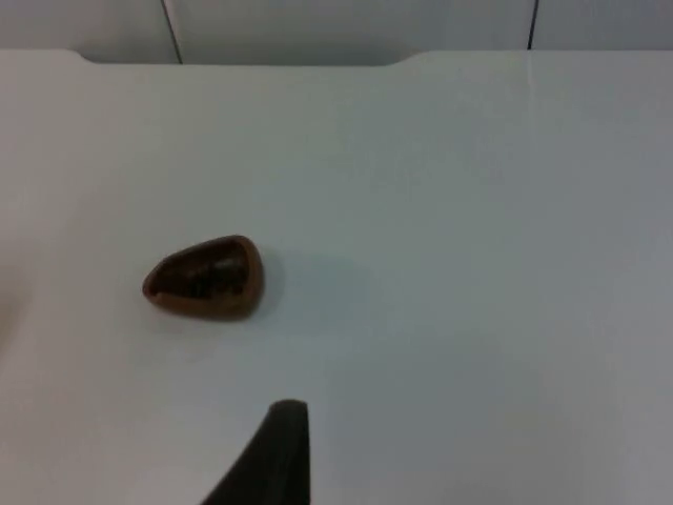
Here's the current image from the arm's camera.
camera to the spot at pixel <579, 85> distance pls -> 64.4 centimeters
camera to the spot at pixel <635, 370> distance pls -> 44.5 centimeters
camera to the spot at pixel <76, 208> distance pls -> 59.6 centimeters
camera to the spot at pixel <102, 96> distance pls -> 70.3 centimeters
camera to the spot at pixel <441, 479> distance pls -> 41.1 centimeters
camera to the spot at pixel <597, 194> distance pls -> 55.1 centimeters
